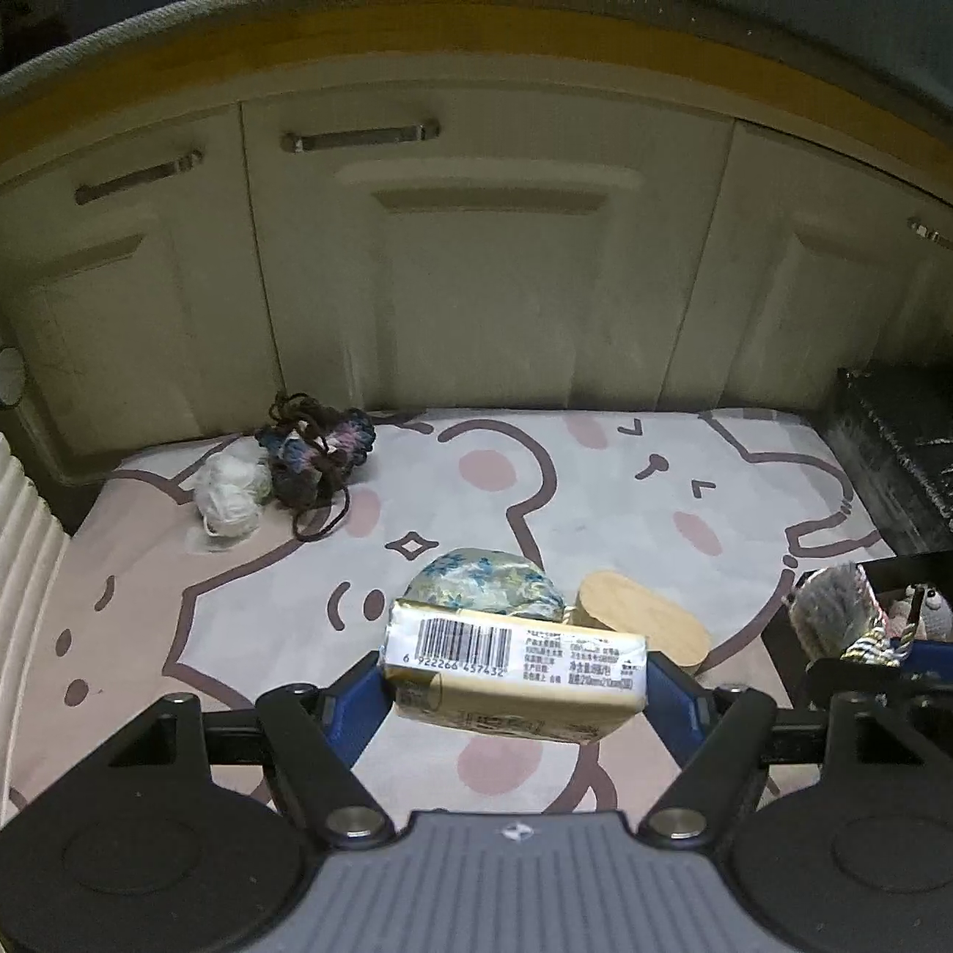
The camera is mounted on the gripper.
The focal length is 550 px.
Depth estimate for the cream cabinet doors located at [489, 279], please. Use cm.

The depth is 39.2 centimeters.

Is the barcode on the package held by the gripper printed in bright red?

No, the barcode on the held package is printed in black.

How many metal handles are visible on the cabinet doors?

Three handles

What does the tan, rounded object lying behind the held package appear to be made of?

It appears to be made of wood.

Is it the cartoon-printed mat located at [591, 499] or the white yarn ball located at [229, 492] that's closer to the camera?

the white yarn ball

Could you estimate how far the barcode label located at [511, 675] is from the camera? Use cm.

Close to 13.8 centimeters.

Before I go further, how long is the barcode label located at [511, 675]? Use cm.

Roughly 6.9 centimeters.

